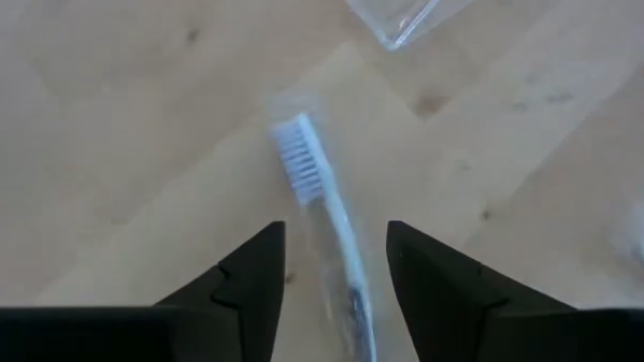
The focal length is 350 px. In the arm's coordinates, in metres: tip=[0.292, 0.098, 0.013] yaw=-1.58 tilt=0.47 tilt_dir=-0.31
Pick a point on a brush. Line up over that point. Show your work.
Brush: pixel (303, 157)
Spot straight below the gripper: (319, 228)
Offset right in the image ≈ -0.006 m
Offset up in the image ≈ 0.027 m
Image right, in the arm's axes = (cos(yaw), sin(yaw)) = (cos(-1.58), sin(-1.58)) = (-0.009, -1.000)
Image up, in the arm's axes = (-sin(yaw), cos(yaw)) = (1.000, -0.009)
Move = offset right × image right + offset up × image up = -0.006 × (-0.009, -1.000) + 0.027 × (1.000, -0.009) = (0.027, 0.006) m
Target = tip + move = (0.292, 0.098) + (0.027, 0.006) = (0.319, 0.104) m
Distance to move = √(0.027² + 0.006²) = 0.028 m
Lined up before the move (within 0.02 m)? 0.028 ≥ 0.02, so no
